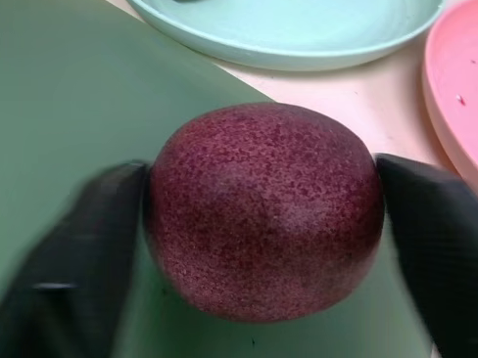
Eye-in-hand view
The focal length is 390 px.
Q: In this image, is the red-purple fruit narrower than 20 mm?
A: No
